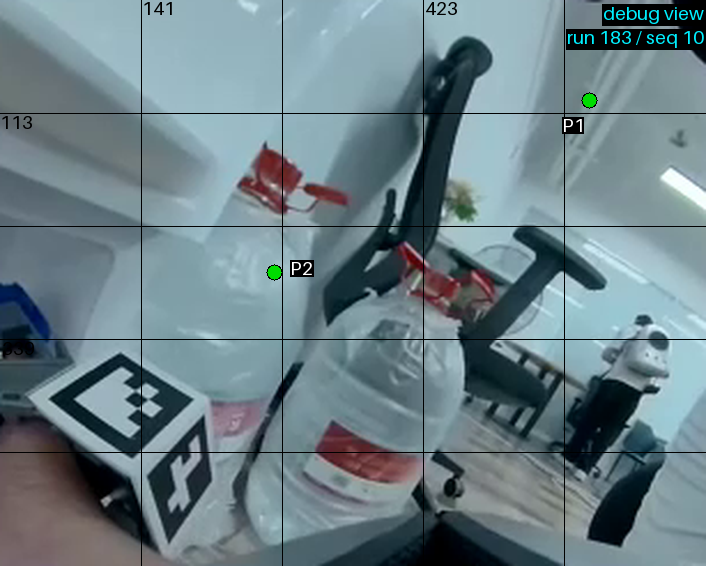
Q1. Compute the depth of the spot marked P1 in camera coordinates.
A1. Around 2.28 m.

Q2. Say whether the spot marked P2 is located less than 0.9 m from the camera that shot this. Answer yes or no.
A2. Yes.

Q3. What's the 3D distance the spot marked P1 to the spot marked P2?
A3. Around 3.09 m.

